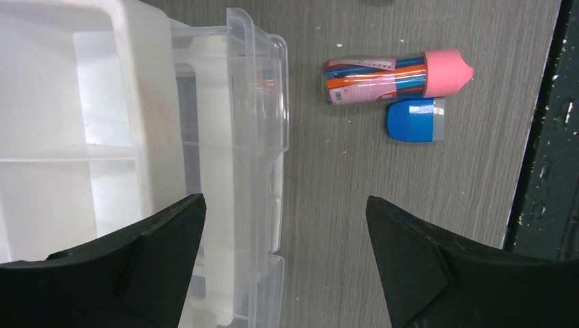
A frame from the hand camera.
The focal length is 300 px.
1. How far from the camera would you say the spot at pixel (58, 156) is? Reply in plain English.
Approximately 156 mm.
2. What distance separates the spot at pixel (381, 126) from the camera? Reply in plain English.
Its depth is about 317 mm.
3. Ranking the spot at pixel (380, 70) and the spot at pixel (51, 175) by distance from the camera, which comes out farther? Reply in plain English.
The spot at pixel (380, 70), I'd say.
4. which of the spot at pixel (474, 158) and the spot at pixel (477, 270) does the camera see from farther away
Reply in plain English.
The spot at pixel (474, 158) sits farther back.
5. What is the distance between the camera and the spot at pixel (290, 93)? Reply in plain English.
The depth is 335 mm.
